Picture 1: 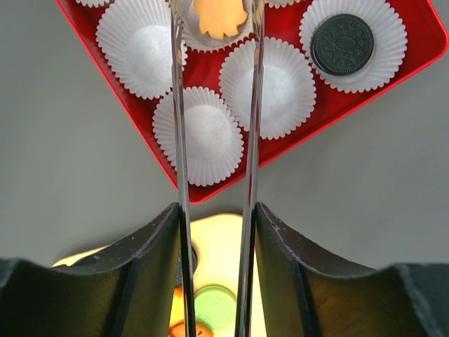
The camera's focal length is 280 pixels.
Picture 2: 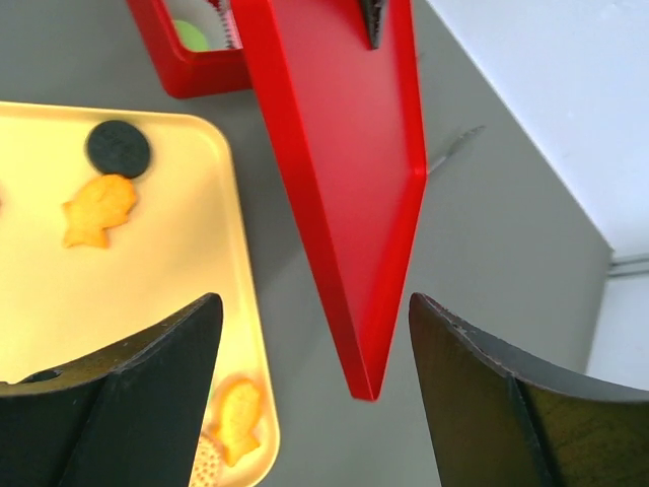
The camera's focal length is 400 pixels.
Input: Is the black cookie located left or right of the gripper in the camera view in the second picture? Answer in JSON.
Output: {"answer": "left"}
